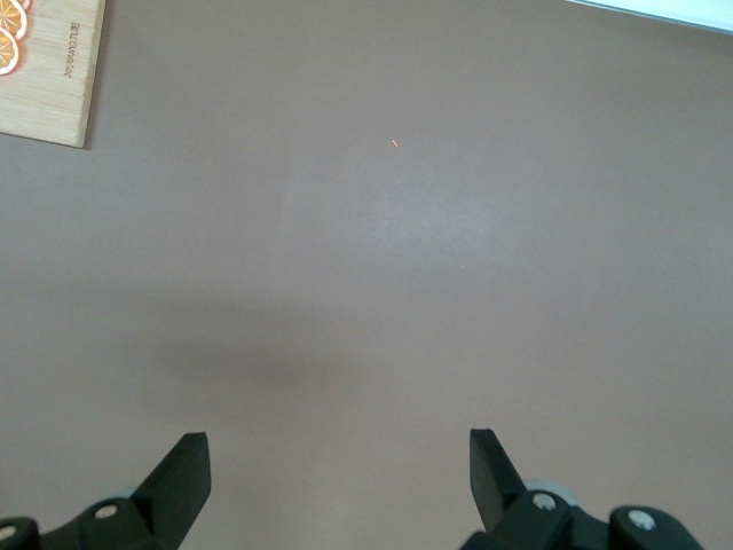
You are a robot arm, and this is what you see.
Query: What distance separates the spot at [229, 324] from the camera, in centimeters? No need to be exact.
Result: 61 centimeters
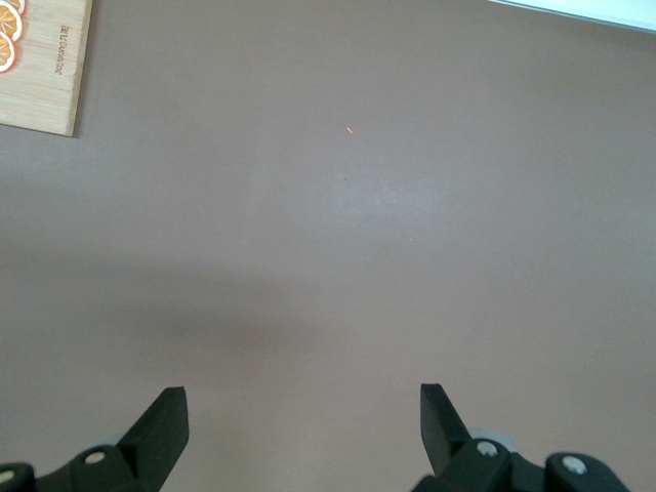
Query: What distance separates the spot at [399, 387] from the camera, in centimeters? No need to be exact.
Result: 64 centimeters
